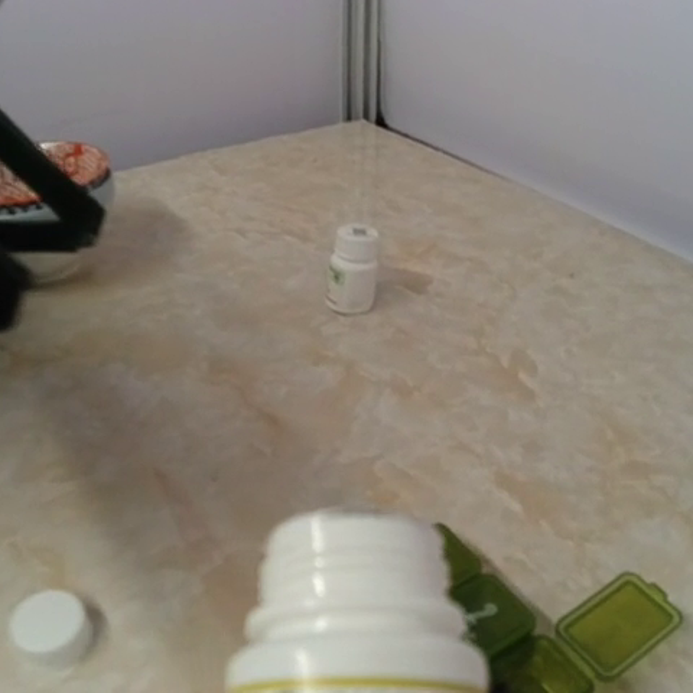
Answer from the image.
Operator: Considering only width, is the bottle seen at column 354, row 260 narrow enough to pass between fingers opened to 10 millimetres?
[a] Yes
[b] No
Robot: [b] No
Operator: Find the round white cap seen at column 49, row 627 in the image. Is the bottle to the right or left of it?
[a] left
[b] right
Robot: [b] right
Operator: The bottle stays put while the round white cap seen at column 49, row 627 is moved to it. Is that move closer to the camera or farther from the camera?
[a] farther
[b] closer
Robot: [a] farther
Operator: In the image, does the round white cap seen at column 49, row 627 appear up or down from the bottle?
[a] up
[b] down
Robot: [b] down
